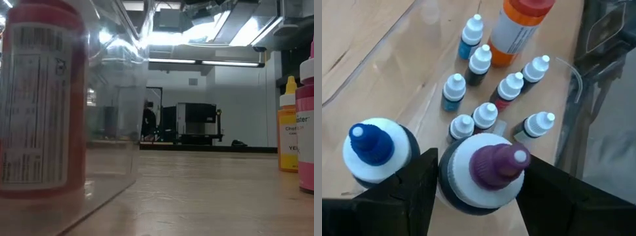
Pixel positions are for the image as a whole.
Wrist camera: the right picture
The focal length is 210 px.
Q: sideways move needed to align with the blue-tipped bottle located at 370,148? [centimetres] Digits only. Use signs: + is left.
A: 3.8
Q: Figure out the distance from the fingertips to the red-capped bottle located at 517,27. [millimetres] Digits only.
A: 122
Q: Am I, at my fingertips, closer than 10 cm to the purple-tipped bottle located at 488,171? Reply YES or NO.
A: YES
